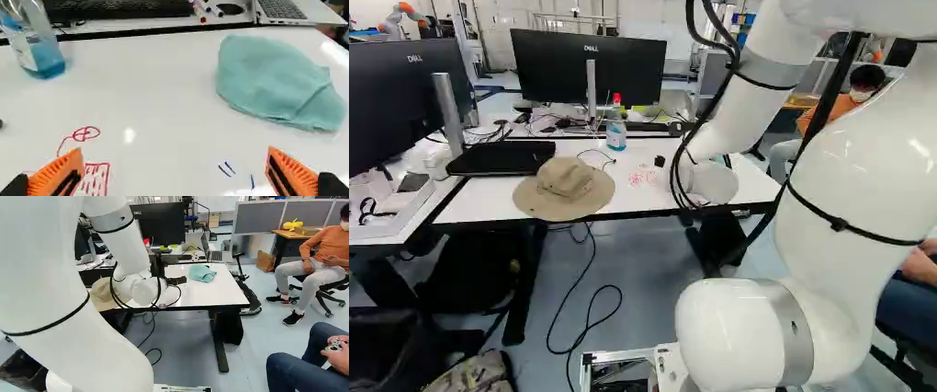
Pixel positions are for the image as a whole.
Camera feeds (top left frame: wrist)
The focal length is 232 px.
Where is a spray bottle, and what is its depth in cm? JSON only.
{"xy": [20, 4], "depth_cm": 35.6}
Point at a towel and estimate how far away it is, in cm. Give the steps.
Pixel: (279, 82)
Edge pixels: (218, 66), (341, 98)
Size in pixels = √((341 − 218)² + (98 − 66)²) = 127 px
Real size ≈ 18.8 cm
Distance from the camera = focal length × real size ÷ size in pixels = 232 × 18.8 ÷ 127 = 34.3 cm
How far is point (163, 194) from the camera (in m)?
0.260
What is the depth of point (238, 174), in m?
0.279
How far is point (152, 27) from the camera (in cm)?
59.3
